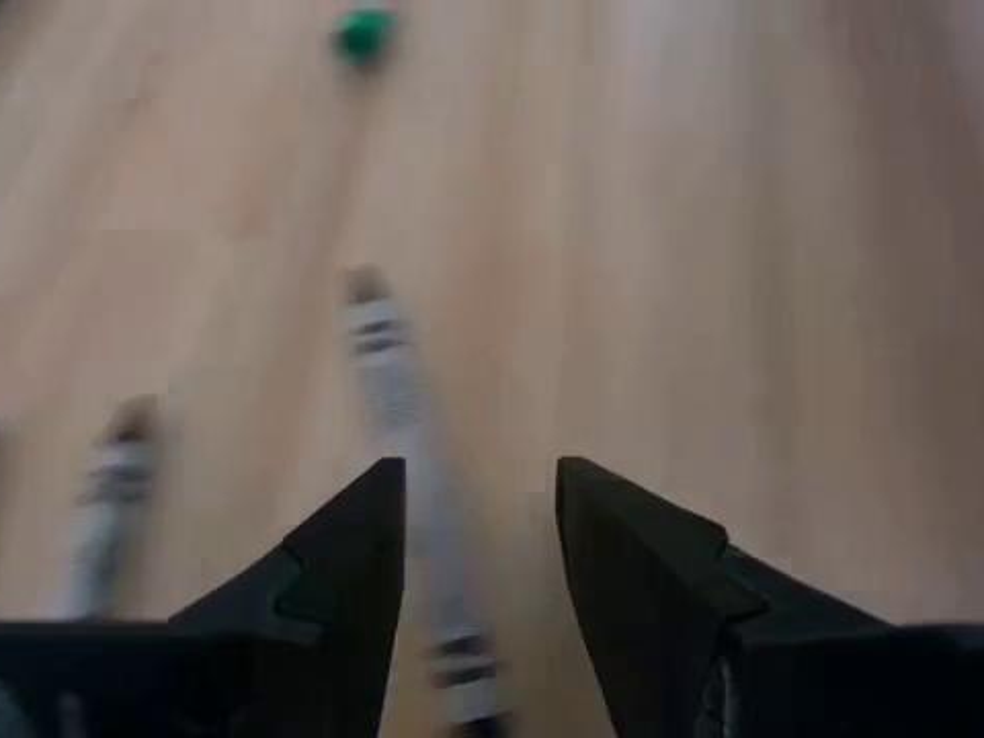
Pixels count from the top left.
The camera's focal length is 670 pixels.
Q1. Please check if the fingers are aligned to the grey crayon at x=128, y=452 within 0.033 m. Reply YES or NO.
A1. NO

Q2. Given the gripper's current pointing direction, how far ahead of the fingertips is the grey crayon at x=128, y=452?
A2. 0.7 in along the approach axis.

